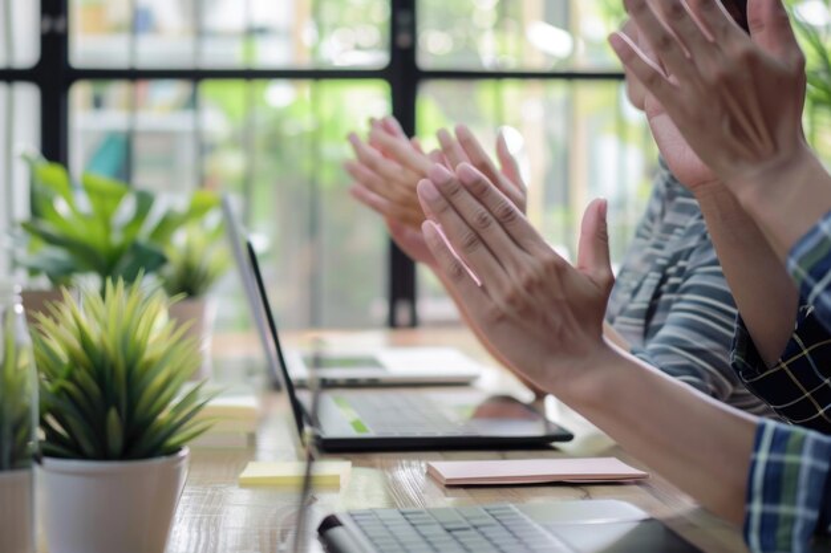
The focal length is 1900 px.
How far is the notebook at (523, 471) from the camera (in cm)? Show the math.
Opposite edges: (429, 474), (637, 468)
Real size: about 15.7 cm
Size in the image = sqrt((637 - 429)^2 + (474 - 468)^2) = 208 px
Depth = focal length * real size / size in the image = 1900 * 15.7 / 208 = 143.4 cm
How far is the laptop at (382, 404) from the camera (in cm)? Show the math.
Opposite edges: (225, 211), (573, 437)
Real size: about 36.2 cm
Size in the image = sqrt((573 - 225)^2 + (437 - 211)^2) = 415 px
Depth = focal length * real size / size in the image = 1900 * 36.2 / 415 = 165.7 cm
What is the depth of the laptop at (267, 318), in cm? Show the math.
Opposite edges: (223, 194), (476, 377)
Real size: about 34.0 cm
Size in the image = sqrt((476 - 223)^2 + (377 - 194)^2) = 312 px
Depth = focal length * real size / size in the image = 1900 * 34.0 / 312 = 207.1 cm
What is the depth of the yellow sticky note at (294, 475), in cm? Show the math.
Opposite edges: (240, 474), (350, 474)
Real size: about 8.4 cm
Size in the image = 350 - 240 = 110 px
Depth = focal length * real size / size in the image = 1900 * 8.4 / 110 = 145.1 cm
